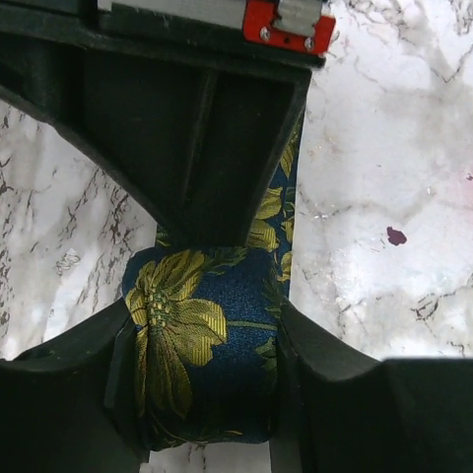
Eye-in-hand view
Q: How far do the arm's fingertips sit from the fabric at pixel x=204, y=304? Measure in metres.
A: approx. 0.044 m
